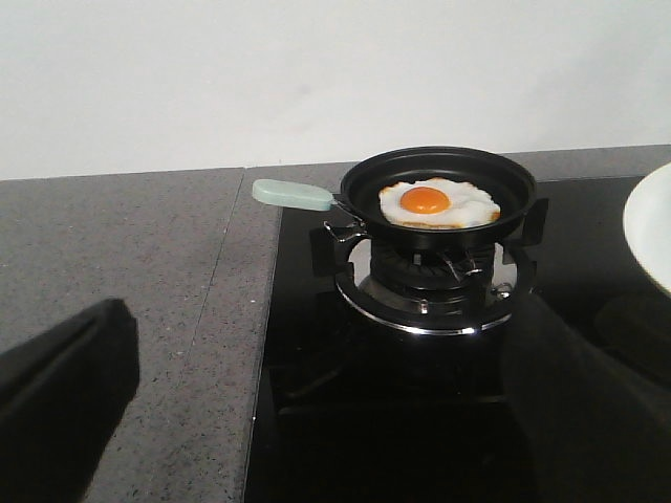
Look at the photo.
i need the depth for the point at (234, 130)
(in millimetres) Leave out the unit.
685
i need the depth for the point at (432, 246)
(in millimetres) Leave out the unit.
389
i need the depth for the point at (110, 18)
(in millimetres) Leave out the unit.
603
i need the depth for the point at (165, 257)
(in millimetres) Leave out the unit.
532
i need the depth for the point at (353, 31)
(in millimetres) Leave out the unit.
623
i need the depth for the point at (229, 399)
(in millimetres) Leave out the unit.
369
